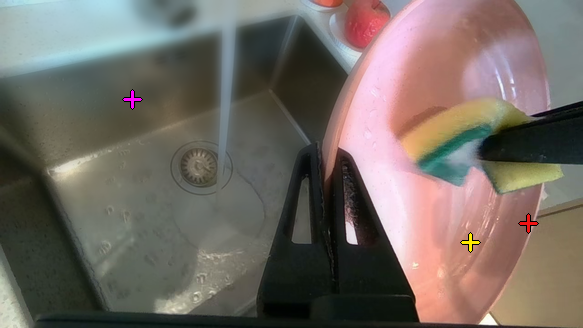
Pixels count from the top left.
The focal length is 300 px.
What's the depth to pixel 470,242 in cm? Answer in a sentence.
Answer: Its depth is about 21.6 cm.
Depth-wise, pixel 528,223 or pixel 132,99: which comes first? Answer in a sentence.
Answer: That's pixel 528,223.
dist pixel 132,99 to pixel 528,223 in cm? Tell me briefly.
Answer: Estimated: 52.0 cm.
